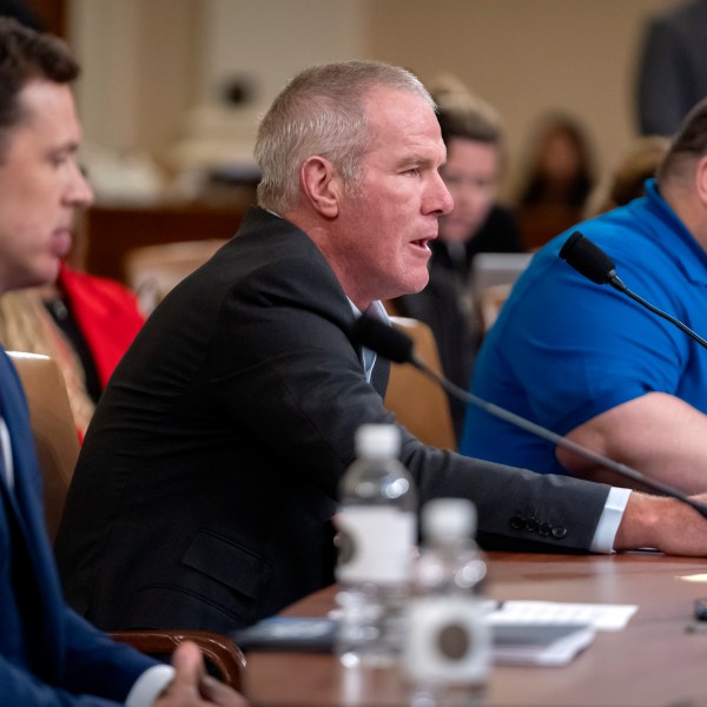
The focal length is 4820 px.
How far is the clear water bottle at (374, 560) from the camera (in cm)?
461.9
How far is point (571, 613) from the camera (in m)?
4.785
